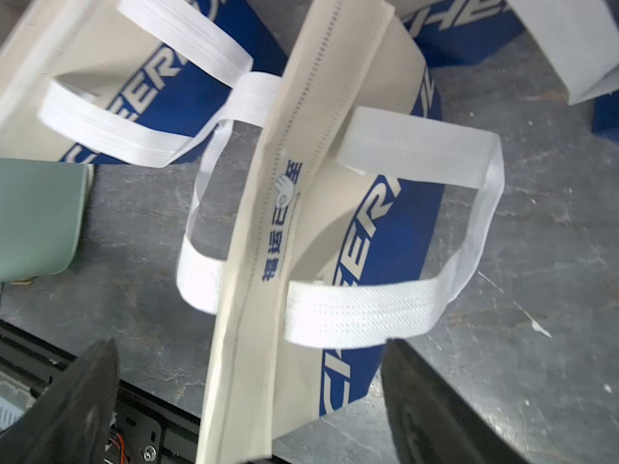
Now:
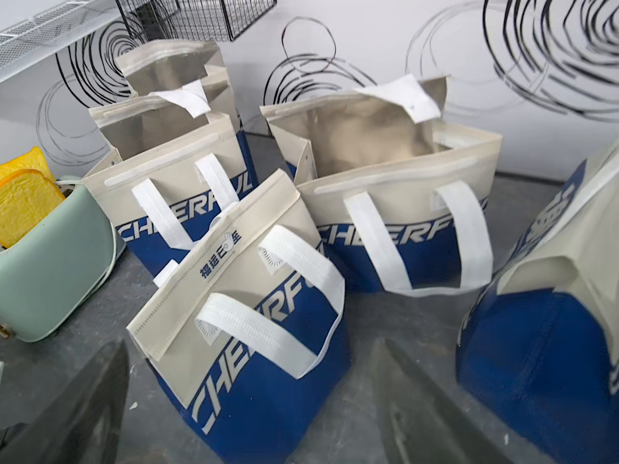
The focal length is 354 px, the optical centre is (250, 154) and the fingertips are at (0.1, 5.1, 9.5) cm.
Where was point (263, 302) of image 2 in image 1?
[358, 213]
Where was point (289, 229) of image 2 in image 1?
[382, 102]
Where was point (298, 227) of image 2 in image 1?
[393, 80]
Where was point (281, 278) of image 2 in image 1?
[379, 171]
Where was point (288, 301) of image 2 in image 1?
[392, 189]
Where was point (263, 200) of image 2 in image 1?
[322, 72]
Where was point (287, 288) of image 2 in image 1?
[395, 180]
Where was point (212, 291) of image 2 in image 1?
[290, 282]
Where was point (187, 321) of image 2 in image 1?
[279, 350]
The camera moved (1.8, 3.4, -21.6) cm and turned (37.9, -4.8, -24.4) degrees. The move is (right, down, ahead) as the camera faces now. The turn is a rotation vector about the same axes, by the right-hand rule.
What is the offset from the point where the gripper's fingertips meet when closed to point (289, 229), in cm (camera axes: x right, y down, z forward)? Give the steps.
Match in image 1: (382, 102)
Lens distortion: small
Without the rotation = (382, 102) rotated by (-37.9, 4.8, 24.4) degrees = (402, 439)
Shift in y = 439 - 229 = 210 px
Pixels from centre = 439 - 154 = 285 px
Depth = (focal length * move down - pixels from centre * move ahead) / shift = (354 * 3.4 - 285 * (-21.6)) / 210 = (1203.6 - (-6156)) / 210 = 7359.6 / 210 = 35.0 cm
Right of the camera: about 3.9 cm
Down from the camera: about 6.9 cm
From the fingertips = (right, down, depth) - fingertips = (3.9, 6.9, 35.0) - (0.1, 5.1, 9.5) = (3.8, 1.8, 25.5) cm
Between the fingers? no
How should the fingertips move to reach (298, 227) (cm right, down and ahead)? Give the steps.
Match in image 1: (393, 80)
Lens distortion: small
Without the rotation = (393, 80) rotated by (-37.9, 4.8, 24.4) degrees = (419, 415)
Shift in y = 415 - 227 = 188 px
Pixels from centre = 415 - 154 = 261 px
Depth = (focal length * move down - pixels from centre * move ahead) / shift = (354 * 3.4 - 261 * (-21.6)) / 188 = (1203.6 - (-5637.6)) / 188 = 6841.2 / 188 = 36.4 cm
Right of the camera: about 5.0 cm
Down from the camera: about 7.0 cm
From the fingertips = (right, down, depth) - fingertips = (5.0, 7.0, 36.4) - (0.1, 5.1, 9.5) = (4.9, 1.9, 26.9) cm
Between the fingers? no
